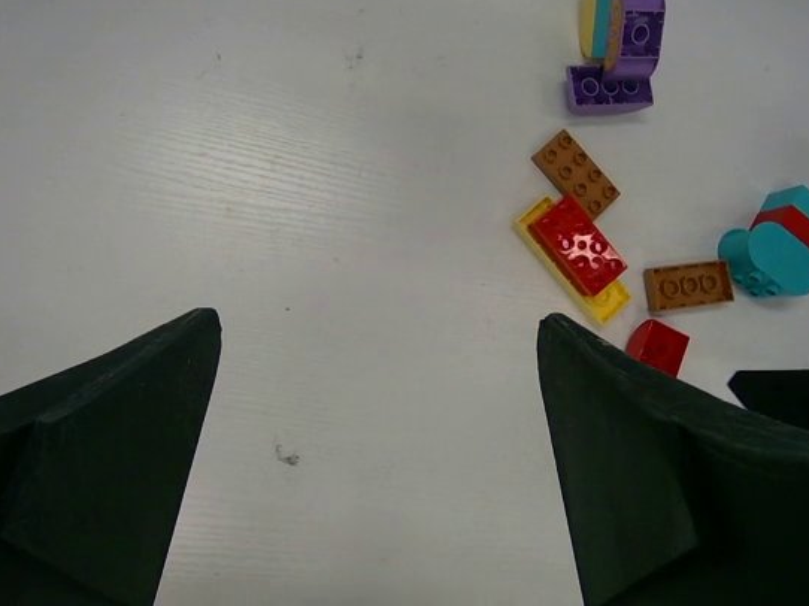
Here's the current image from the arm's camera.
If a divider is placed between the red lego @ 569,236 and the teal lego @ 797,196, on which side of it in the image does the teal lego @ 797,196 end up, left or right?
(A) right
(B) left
A
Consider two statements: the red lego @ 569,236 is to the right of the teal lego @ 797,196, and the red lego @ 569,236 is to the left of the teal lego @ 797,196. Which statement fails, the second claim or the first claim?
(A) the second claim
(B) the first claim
B
